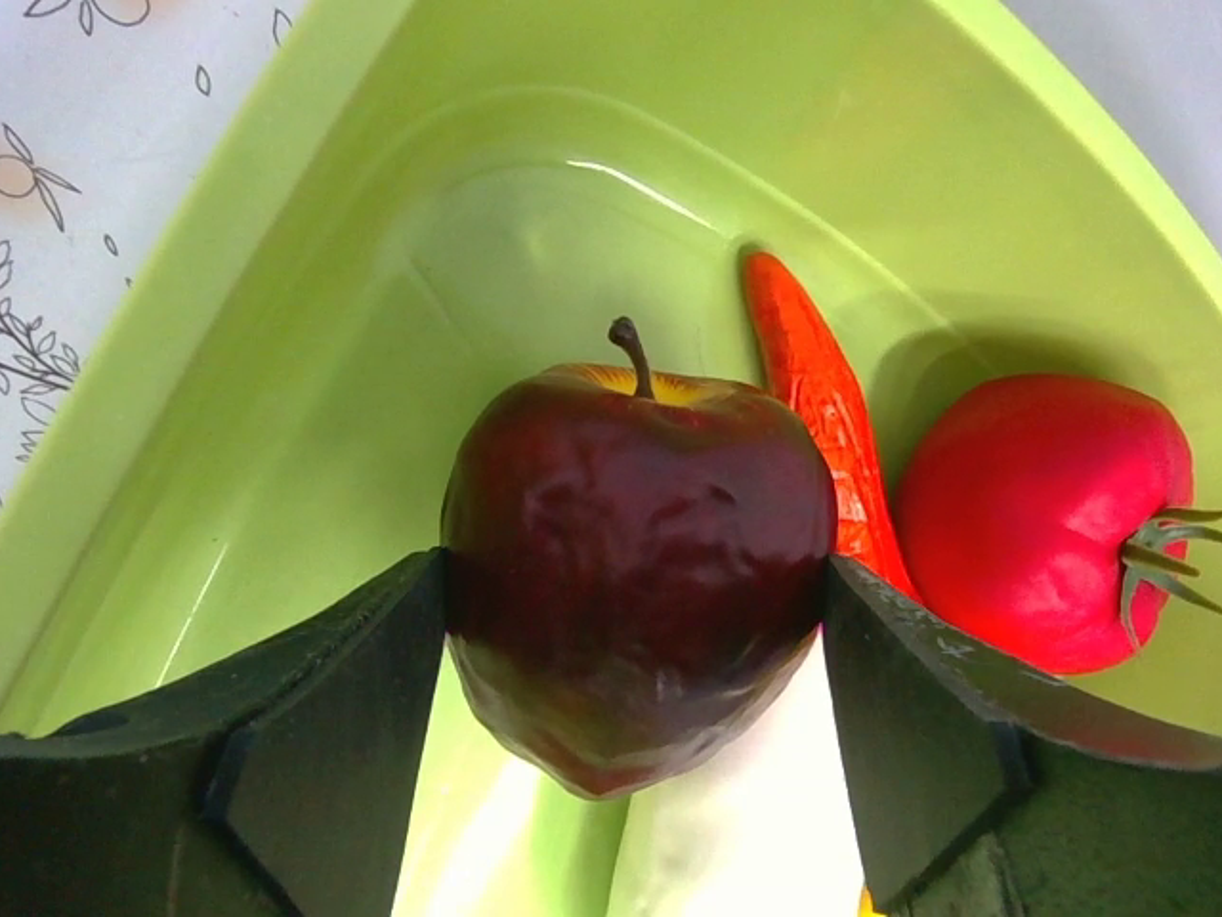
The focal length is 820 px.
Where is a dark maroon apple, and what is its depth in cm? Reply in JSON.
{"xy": [642, 495], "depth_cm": 12.1}
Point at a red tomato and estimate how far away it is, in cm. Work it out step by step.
Position in the image: (1047, 476)
Endpoints: (1005, 379), (1120, 662)
Apparent size = √((1120 - 1005)² + (662 - 379)²) = 305 px
True size ≈ 7.4 cm
Distance from the camera = focal length · true size / apparent size = 820 · 7.4 / 305 = 19.9 cm
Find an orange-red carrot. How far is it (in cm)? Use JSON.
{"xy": [810, 377], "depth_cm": 19.4}
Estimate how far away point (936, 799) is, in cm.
8.9
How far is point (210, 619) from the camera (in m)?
0.160
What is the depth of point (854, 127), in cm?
15.3
